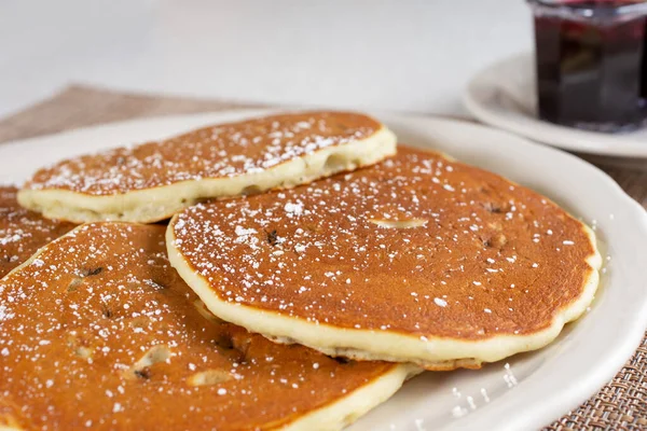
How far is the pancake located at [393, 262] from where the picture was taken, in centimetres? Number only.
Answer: 31.4
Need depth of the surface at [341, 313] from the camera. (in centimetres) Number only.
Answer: 29.2
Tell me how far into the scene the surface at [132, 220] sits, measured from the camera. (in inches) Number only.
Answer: 14.0
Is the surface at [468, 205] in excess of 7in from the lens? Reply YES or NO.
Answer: YES
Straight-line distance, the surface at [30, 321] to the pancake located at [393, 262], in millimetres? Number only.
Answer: 100
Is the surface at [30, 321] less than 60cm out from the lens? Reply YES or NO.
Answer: YES
